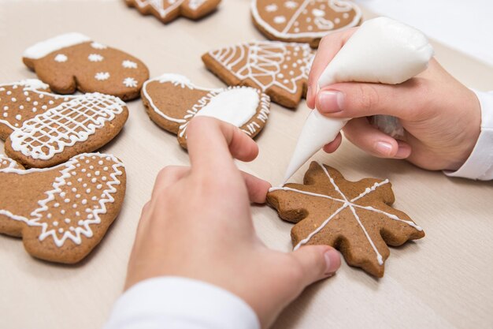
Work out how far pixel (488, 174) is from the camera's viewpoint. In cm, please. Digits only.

42.9

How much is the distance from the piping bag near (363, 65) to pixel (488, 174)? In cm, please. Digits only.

12.8

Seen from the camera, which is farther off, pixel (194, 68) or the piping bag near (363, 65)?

pixel (194, 68)

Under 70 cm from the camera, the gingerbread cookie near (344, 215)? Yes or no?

yes

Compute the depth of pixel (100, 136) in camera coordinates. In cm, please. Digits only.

42.5

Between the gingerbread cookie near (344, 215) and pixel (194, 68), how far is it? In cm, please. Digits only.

19.0

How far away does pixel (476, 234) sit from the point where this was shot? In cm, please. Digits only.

40.5

